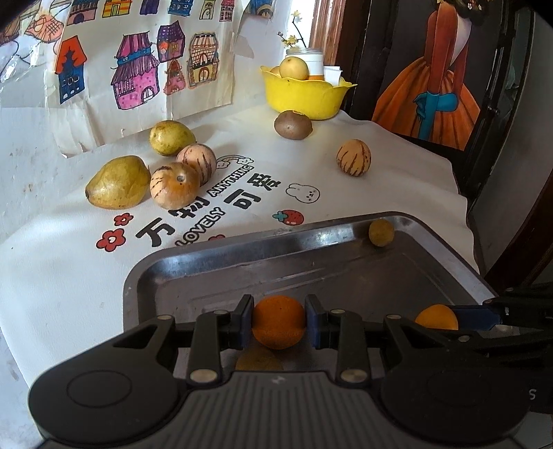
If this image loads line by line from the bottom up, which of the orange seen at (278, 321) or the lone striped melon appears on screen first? the orange
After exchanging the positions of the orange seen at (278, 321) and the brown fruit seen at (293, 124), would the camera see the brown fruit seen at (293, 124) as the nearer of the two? yes
